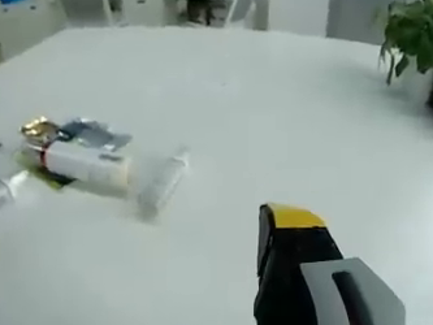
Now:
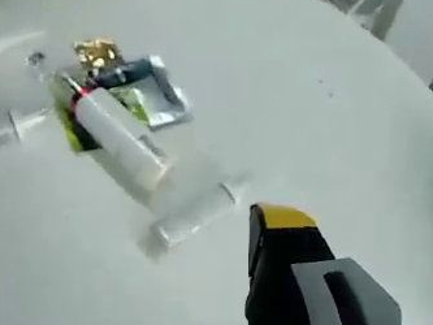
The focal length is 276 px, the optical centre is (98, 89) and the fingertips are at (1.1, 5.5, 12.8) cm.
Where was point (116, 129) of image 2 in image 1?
[81, 161]
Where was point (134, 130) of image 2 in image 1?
[93, 155]
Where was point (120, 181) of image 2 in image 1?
[99, 192]
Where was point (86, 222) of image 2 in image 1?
[91, 224]
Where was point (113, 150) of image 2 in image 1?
[85, 175]
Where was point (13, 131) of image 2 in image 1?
[7, 192]
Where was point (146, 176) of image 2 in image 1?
[116, 178]
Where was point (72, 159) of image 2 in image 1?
[57, 196]
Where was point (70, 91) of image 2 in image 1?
[35, 153]
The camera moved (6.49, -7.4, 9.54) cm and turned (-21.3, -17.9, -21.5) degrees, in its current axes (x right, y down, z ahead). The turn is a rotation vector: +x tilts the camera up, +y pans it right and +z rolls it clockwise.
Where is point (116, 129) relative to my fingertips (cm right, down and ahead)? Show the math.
Same point in image 1: (81, 161)
Lens distortion: small
Corrected for the turn = (81, 161) rotated by (21.3, 17.9, 21.5) degrees = (161, 64)
Shift in y = 64 - 129 = -65 px
Pixels from centre = 64 - 89 = -25 px
Depth = (focal length * move down - pixels from centre * move ahead) / shift = (276 * (-7.4) - (-25) * 9.54) / (-65) = (-2042.4 - (-238.5)) / (-65) = -1803.9 / (-65) = 27.8 cm
Right of the camera = (x - centre x) * depth / focal length = (116 - 98) * 27.8 / 276 = 1.8 cm
Down from the camera = (y - centre y) * depth / focal length = (129 - 89) * 27.8 / 276 = 4.0 cm
Offset = (right, down, depth) - fingertips = (1.8, 4.0, 27.8) - (1.1, 5.5, 12.8) = (0.7, -1.5, 15.0) cm
Between the fingers? no
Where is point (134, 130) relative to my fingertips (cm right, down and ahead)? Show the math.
Same point in image 1: (93, 155)
Lens distortion: small
Corrected for the turn = (93, 155) rotated by (21.3, 17.9, 21.5) degrees = (175, 63)
Shift in y = 63 - 130 = -67 px
Pixels from centre = 63 - 89 = -26 px
Depth = (focal length * move down - pixels from centre * move ahead) / shift = (276 * (-7.4) - (-26) * 9.54) / (-67) = (-2042.4 - (-248.04)) / (-67) = -1794.36 / (-67) = 26.8 cm
Right of the camera ≈ 3.6 cm
Down from the camera ≈ 4.1 cm
Offset = (right, down, depth) - fingertips = (3.6, 4.1, 26.8) - (1.1, 5.5, 12.8) = (2.5, -1.4, 14.0) cm
Between the fingers? no
